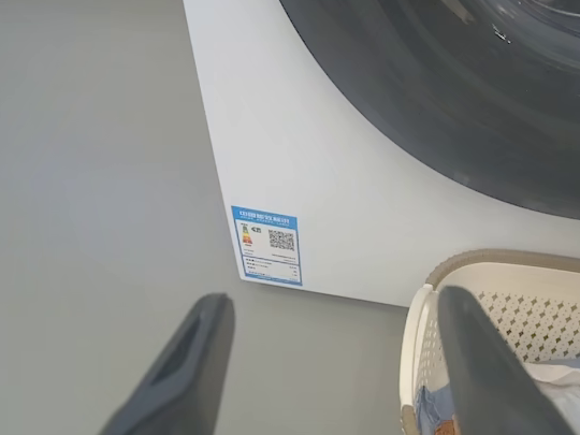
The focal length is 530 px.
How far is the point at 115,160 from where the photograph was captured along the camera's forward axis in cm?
77.8

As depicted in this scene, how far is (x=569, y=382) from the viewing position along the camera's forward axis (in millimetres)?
417

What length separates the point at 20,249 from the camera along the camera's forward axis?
676 millimetres

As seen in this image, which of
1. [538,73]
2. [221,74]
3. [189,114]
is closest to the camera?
[538,73]

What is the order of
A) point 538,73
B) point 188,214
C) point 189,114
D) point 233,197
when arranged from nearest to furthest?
1. point 538,73
2. point 233,197
3. point 188,214
4. point 189,114

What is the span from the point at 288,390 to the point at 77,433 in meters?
0.195

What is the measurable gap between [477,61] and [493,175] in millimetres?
79

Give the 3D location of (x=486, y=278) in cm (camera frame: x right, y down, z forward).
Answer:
(17.2, 5.5, 45.8)

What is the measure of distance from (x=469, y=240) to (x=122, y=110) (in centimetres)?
61.7

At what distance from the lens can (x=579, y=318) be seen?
0.461 metres

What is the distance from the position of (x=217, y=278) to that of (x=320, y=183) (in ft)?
0.730

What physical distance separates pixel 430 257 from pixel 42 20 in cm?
97.1

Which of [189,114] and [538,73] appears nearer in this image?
[538,73]

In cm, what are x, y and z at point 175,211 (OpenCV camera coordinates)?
(-14.6, -0.8, 70.0)

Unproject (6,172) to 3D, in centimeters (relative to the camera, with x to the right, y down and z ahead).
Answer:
(-39.2, -6.3, 77.6)

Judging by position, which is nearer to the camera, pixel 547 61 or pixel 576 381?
pixel 547 61

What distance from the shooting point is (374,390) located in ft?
1.677

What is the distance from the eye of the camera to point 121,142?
0.805 m

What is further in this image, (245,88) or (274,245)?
(274,245)

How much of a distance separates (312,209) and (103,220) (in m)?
0.337

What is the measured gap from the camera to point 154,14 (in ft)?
3.575

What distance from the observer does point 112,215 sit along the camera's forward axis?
2.308 feet

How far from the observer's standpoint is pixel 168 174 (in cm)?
75.0
